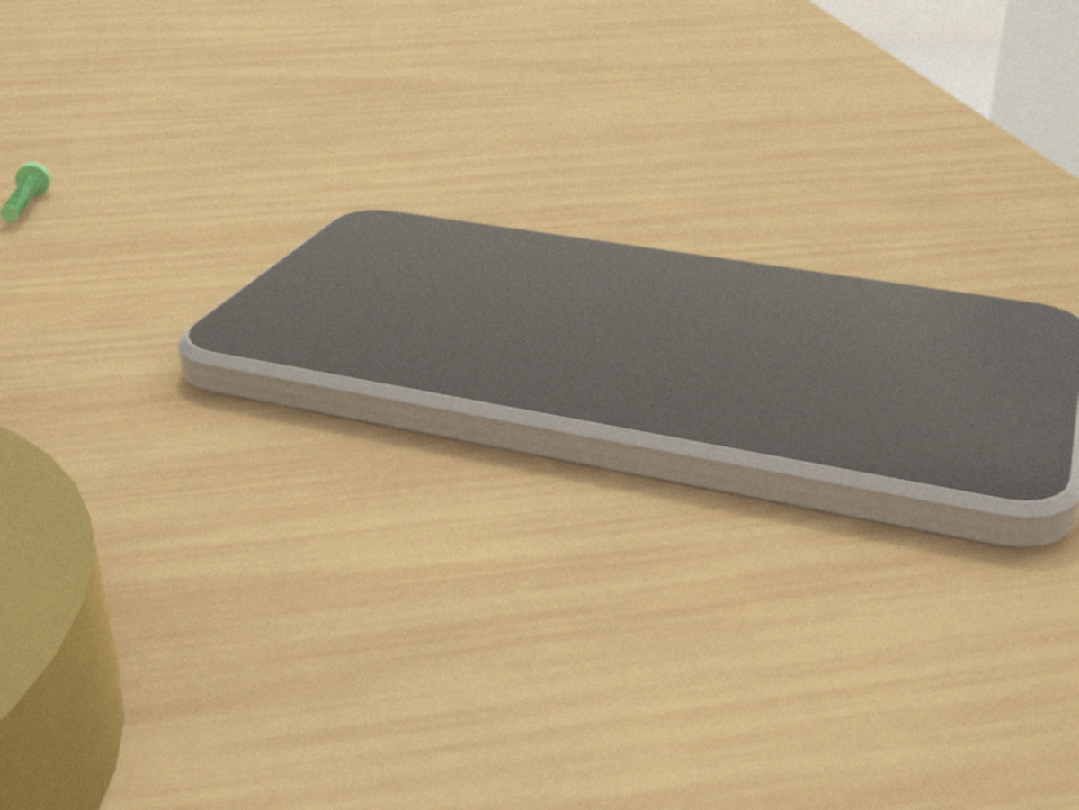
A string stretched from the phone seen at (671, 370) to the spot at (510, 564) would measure 2.0 in.
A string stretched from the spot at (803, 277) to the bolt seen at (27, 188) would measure 6.8 in.
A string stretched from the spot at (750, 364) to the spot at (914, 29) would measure 116.2 in.
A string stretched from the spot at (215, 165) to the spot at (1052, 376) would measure 8.1 in.
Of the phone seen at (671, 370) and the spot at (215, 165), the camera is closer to the phone seen at (671, 370).
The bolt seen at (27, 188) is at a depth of 12.5 in.
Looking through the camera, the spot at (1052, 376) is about 9.1 in away.
